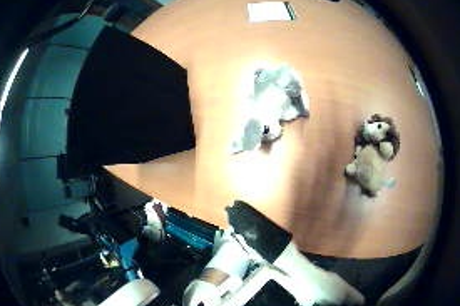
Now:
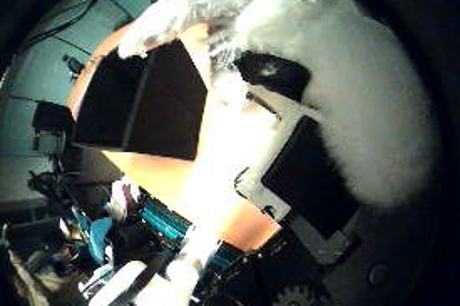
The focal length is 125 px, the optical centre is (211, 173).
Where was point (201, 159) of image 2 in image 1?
[203, 142]
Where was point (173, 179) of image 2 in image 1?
[181, 178]
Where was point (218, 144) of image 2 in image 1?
[217, 116]
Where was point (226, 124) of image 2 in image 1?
[218, 90]
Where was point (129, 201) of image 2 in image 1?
[163, 219]
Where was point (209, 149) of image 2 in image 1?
[209, 126]
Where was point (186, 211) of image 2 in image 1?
[205, 213]
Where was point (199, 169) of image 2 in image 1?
[205, 155]
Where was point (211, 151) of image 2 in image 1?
[212, 127]
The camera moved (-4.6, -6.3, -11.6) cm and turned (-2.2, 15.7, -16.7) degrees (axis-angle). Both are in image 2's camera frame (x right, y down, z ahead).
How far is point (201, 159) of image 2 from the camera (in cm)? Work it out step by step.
Same point in image 1: (203, 142)
Lens distortion: small
With the camera's turn undone = (203, 142) rotated by (2.2, -15.7, 16.7) degrees = (178, 129)
Parallax in y = 129 - 159 = -30 px
Pixels from centre = 129 - 173 = -44 px
Depth = (focal length * move down - pixels from centre * move ahead) / parallax = (125 * (-6.3) - (-44) * (-11.6)) / (-30) = (-787.5 - 510.4) / (-30) = -1297.9 / (-30) = 43.3 cm
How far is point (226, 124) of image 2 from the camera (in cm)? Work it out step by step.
Same point in image 1: (218, 90)
Lens distortion: too large to triangulate
Depth by eye ≈ 40.5 cm
